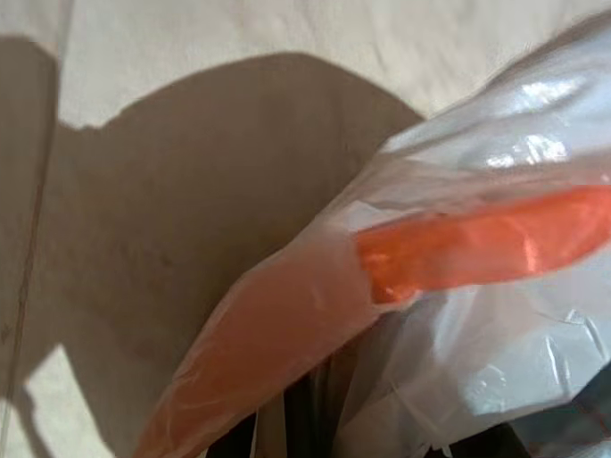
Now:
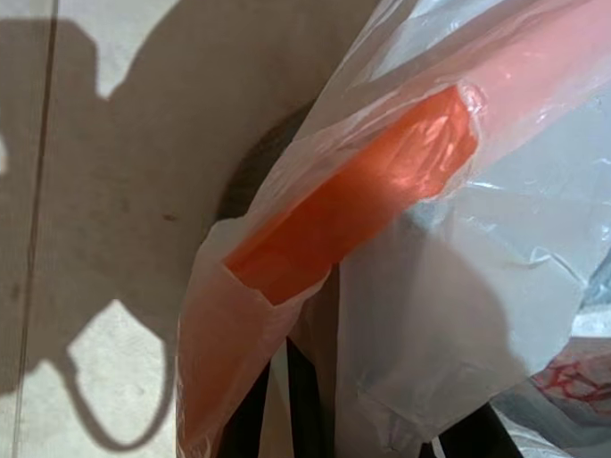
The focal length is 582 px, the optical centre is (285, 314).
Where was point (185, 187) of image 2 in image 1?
[185, 231]
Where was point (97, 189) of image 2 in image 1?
[95, 231]
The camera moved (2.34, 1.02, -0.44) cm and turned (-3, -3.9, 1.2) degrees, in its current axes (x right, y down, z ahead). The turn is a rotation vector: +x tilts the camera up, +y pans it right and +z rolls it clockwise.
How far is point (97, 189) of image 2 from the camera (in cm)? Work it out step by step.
In image 1: (95, 231)
Lens distortion: small
With the camera's turn undone = (95, 231) rotated by (3, 3.9, -1.2) degrees = (135, 205)
Disparity in x = 135 − 97 = 38 px
Pixels from centre = 135 − 285 = -150 px
Depth = (focal length × move right − pixels from centre × move ahead) / disparity = (582 × 2.34 − (-150) × (-0.44)) / 38 = (1361.88 − 66) / 38 = 1295.88 / 38 = 34.1 cm
